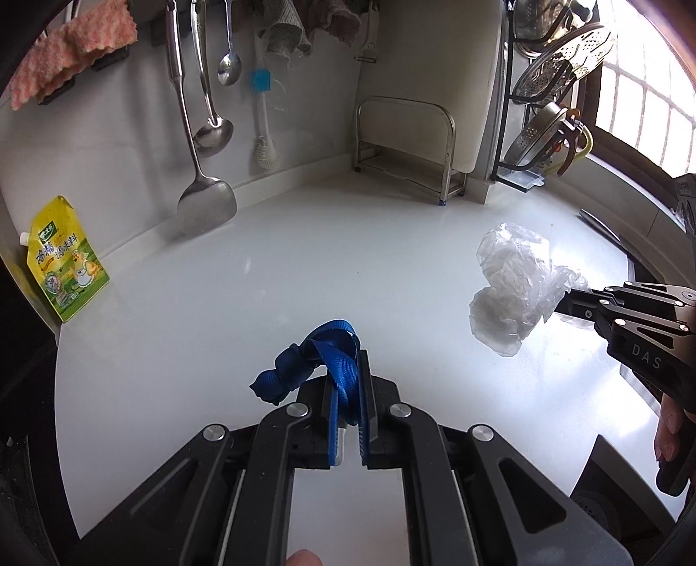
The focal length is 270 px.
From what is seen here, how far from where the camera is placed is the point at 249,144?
37.9cm

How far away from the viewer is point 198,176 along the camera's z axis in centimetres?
29.5

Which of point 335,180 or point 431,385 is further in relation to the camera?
point 335,180

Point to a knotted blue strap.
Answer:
(313,366)

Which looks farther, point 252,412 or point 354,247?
point 354,247

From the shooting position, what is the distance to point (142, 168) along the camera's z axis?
0.283m

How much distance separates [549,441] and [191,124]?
533 mm

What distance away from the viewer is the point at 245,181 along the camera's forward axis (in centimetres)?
41.6

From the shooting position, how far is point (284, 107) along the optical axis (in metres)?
0.371

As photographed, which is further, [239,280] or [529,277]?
[239,280]

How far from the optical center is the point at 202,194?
1.037ft

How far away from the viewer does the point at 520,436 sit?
163 mm

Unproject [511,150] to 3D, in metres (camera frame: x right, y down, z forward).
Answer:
(0.286, -0.247, 0.355)

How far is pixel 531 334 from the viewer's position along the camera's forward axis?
0.765ft

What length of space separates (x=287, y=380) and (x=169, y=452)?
0.162 metres

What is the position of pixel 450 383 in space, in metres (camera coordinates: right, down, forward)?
(0.086, 0.078, 0.205)

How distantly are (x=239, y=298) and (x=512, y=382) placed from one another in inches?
11.49

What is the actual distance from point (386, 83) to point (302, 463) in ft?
1.759
